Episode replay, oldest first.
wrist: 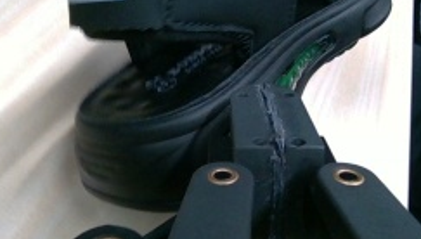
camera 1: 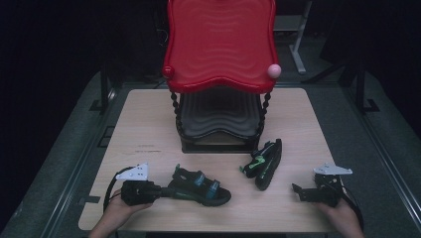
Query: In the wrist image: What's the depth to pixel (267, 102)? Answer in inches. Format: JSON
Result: {"result_in": 3.8}
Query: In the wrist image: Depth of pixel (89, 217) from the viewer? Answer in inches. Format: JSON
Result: {"result_in": 5.9}
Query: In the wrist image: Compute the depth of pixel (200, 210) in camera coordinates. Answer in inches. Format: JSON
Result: {"result_in": 2.5}
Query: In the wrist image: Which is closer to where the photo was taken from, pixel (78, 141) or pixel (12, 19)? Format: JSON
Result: {"result": "pixel (78, 141)"}
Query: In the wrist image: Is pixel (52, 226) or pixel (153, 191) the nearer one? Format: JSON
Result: {"result": "pixel (153, 191)"}
